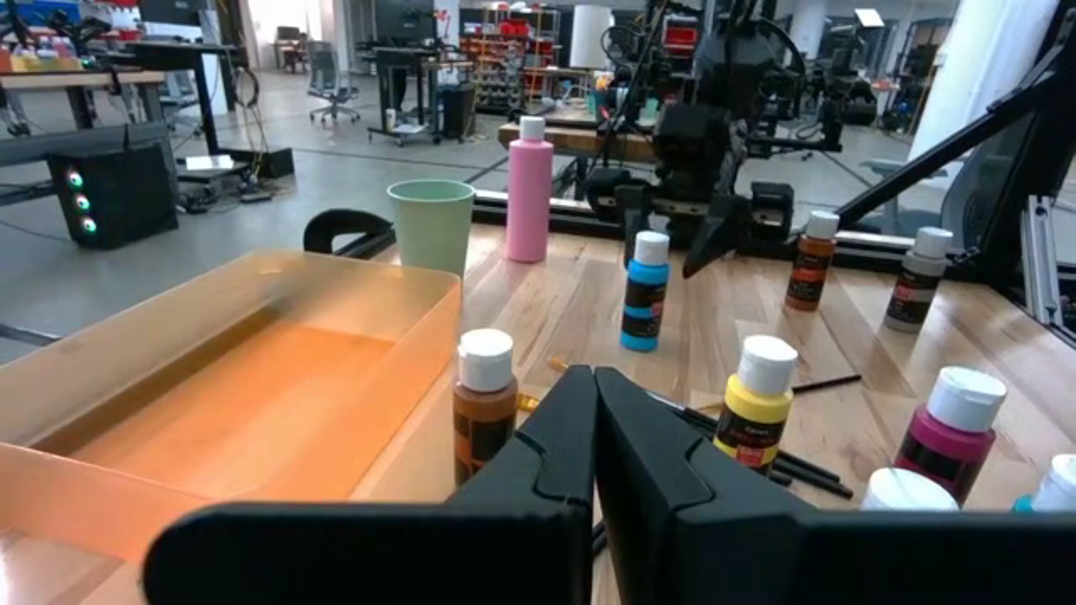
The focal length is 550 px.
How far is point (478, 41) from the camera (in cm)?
442.8
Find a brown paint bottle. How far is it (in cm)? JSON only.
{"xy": [483, 389], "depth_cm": 26.5}
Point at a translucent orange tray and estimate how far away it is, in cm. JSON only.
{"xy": [232, 394], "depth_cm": 35.7}
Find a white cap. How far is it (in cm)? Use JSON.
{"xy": [969, 394], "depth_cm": 25.1}
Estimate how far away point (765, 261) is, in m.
0.65
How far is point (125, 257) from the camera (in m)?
2.67
